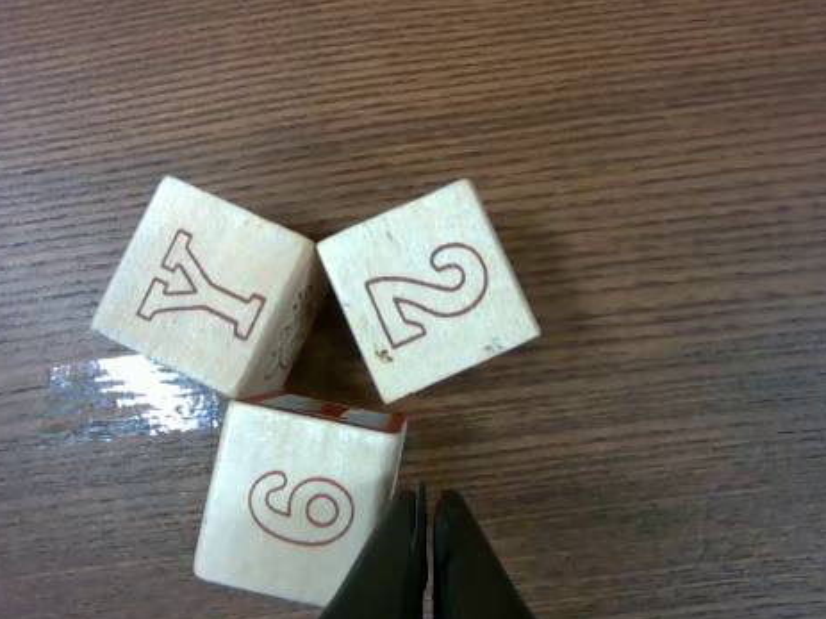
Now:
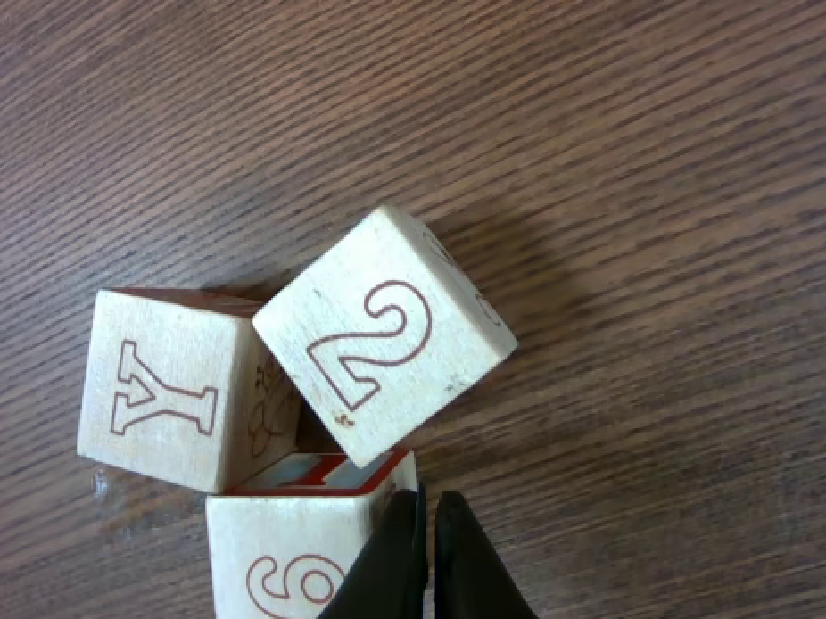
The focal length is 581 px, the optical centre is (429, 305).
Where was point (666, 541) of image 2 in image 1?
[602, 541]
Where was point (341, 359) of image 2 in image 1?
[396, 300]
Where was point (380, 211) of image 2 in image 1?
[464, 182]
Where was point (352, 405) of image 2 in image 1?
[395, 343]
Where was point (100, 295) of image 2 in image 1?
[166, 181]
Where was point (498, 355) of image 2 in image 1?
[535, 331]
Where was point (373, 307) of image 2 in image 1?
[438, 262]
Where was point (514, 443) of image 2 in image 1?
[492, 428]
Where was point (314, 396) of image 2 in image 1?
[361, 327]
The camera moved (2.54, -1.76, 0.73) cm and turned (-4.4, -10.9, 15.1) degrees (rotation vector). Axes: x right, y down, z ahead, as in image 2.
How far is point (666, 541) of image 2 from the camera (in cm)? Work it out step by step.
Match in image 1: (602, 541)
Lens distortion: small
With the camera's turn undone = (602, 541) rotated by (4.4, 10.9, -15.1) degrees = (779, 438)
Disparity in x = 779 − 666 = 113 px
Pixels from centre = 779 − 429 = 350 px
Depth = (focal length × move right − pixels from centre × move ahead) / disparity = (581 × 2.54 − 350 × 0.73) / 113 = (1475.74 − 255.5) / 113 = 1220.24 / 113 = 10.8 cm
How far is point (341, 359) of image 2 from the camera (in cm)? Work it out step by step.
Match in image 1: (396, 300)
Lens distortion: small
With the camera's turn undone = (396, 300) rotated by (4.4, 10.9, -15.1) degrees = (500, 250)
Disparity in x = 500 − 341 = 159 px
Pixels from centre = 500 − 429 = 71 px
Depth = (focal length × move right − pixels from centre × move ahead) / disparity = (581 × 2.54 − 71 × 0.73) / 159 = (1475.74 − 51.83) / 159 = 1423.91 / 159 = 9.0 cm
